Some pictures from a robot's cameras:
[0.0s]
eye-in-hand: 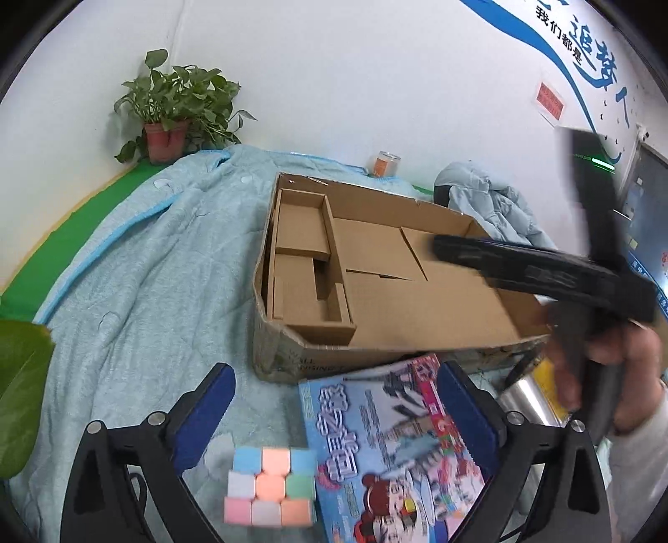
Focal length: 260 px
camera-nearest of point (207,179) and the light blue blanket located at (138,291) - the light blue blanket located at (138,291)
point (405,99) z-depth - 75.8 cm
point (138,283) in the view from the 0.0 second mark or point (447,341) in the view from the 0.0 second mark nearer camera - point (138,283) in the view from the 0.0 second mark
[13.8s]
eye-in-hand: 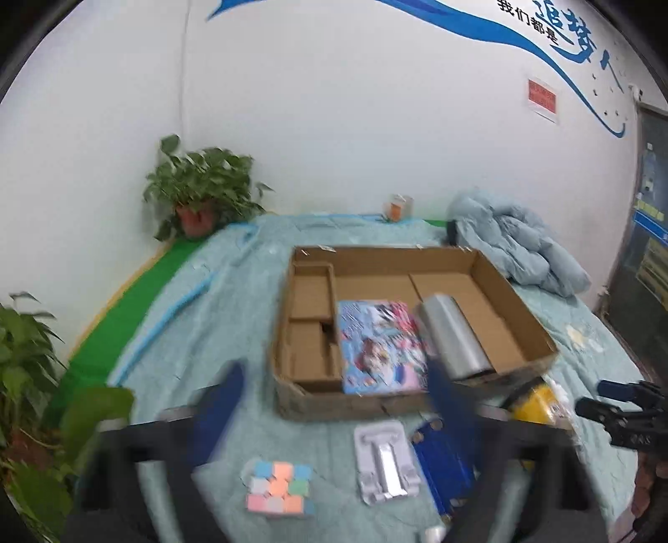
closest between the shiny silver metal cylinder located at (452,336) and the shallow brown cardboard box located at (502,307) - the shiny silver metal cylinder
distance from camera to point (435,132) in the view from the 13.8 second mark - 86.1 cm
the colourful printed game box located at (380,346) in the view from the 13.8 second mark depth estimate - 38.3 cm
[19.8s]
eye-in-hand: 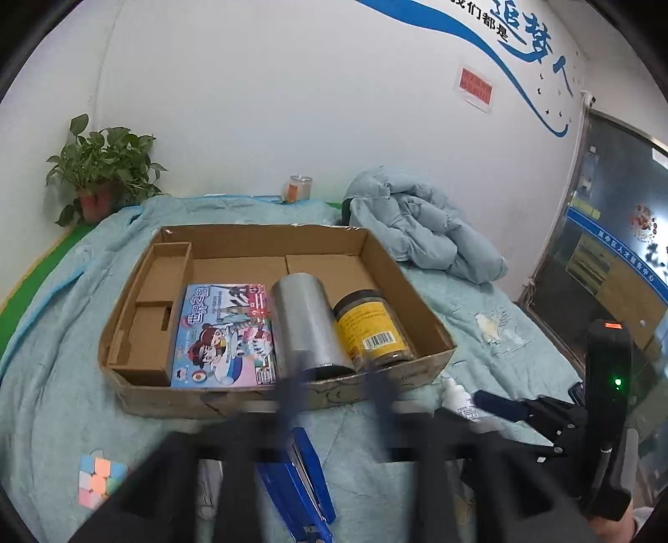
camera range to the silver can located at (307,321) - 30.0 cm
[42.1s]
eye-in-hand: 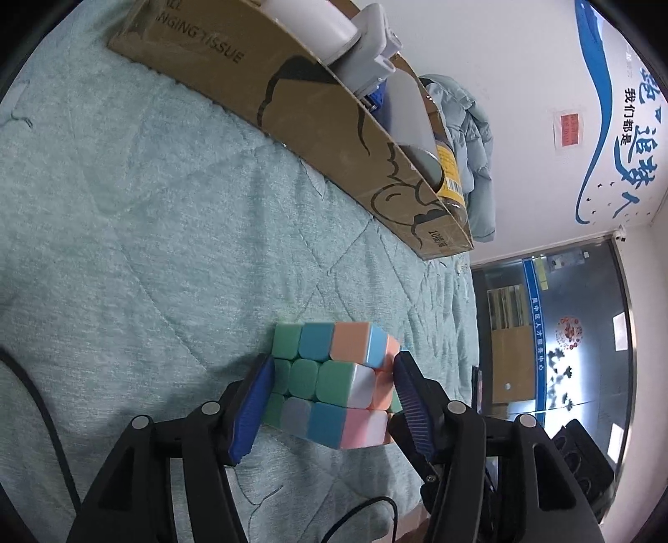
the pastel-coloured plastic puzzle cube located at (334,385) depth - 10.3 cm
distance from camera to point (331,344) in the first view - 24.3 cm
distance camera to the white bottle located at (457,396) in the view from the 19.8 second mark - 31.0 cm
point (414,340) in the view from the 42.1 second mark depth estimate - 28.6 cm
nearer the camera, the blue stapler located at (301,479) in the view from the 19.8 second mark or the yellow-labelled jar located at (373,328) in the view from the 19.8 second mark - the blue stapler
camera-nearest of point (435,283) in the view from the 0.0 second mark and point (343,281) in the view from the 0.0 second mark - point (343,281) in the view from the 0.0 second mark
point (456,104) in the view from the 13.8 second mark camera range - 78.4 cm
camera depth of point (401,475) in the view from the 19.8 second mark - 23.5 cm
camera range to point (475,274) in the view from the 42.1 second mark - 246.3 cm
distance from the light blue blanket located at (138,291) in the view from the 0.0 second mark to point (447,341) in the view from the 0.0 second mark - 43.1 cm
